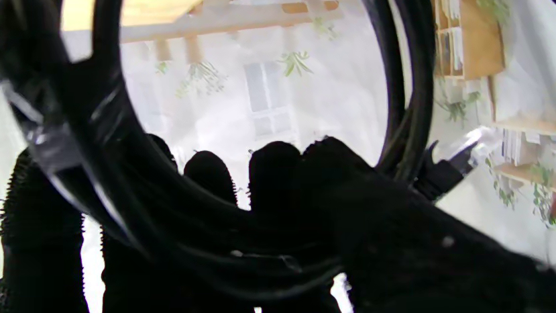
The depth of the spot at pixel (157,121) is 25.5 inches.
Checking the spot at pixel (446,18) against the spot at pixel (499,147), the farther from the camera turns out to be the spot at pixel (499,147).
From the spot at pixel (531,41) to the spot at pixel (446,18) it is 13.9 inches.
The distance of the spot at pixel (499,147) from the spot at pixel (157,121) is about 40.4 inches.
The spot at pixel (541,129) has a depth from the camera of 49.4 inches.
